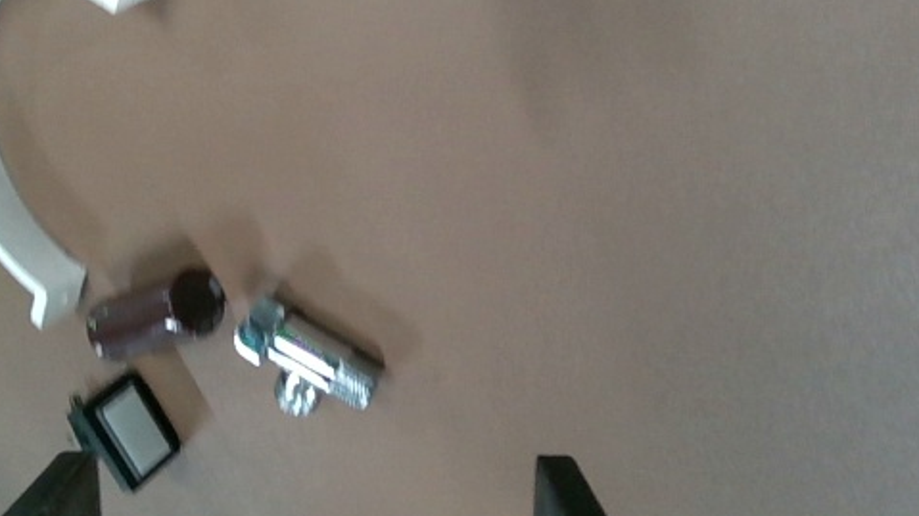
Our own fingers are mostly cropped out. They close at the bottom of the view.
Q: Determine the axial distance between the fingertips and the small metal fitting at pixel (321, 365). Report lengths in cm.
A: 12.7 centimetres
